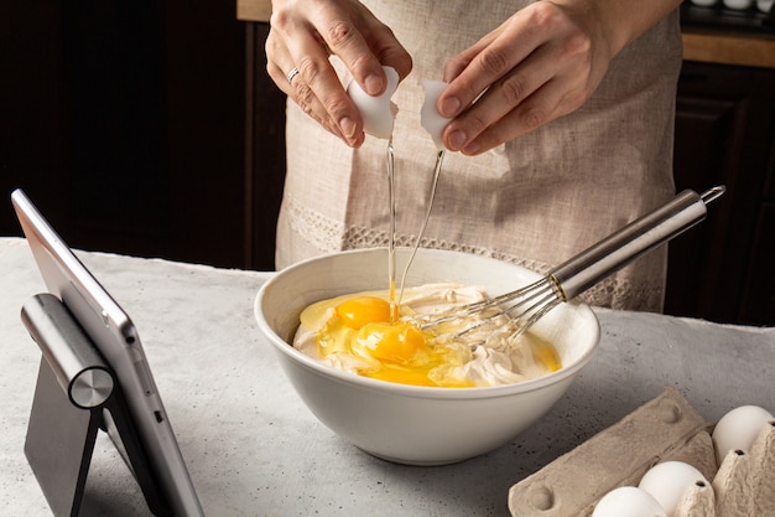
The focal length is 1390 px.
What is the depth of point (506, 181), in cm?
137.6
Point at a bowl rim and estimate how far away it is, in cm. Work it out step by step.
Location: (410, 387)
Edge pixels: (259, 327), (578, 370)
Size in the image = √((578 − 259)² + (370 − 327)²) = 322 px
Real size ≈ 21.1 cm
Depth = focal length × real size / size in the image = 1390 × 21.1 / 322 = 91.1 cm
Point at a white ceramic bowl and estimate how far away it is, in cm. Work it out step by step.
Location: (416, 406)
Edge pixels: (260, 326), (565, 391)
Size in the image = √((565 − 260)² + (391 − 326)²) = 312 px
Real size ≈ 21.1 cm
Depth = focal length × real size / size in the image = 1390 × 21.1 / 312 = 94.0 cm
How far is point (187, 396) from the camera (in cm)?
106.1
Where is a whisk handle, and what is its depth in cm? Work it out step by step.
Location: (632, 242)
Edge pixels: (558, 285), (723, 187)
Size in the image = √((723 − 558)² + (285 − 187)²) = 192 px
Real size ≈ 14.2 cm
Depth = focal length × real size / size in the image = 1390 × 14.2 / 192 = 102.8 cm
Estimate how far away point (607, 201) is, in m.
1.377
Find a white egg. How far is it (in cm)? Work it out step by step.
Location: (376, 106)
Edge pixels: (376, 136), (383, 67)
Size in the image = √((383 − 376)² + (136 − 67)²) = 69 px
Real size ≈ 5.2 cm
Depth = focal length × real size / size in the image = 1390 × 5.2 / 69 = 104.8 cm
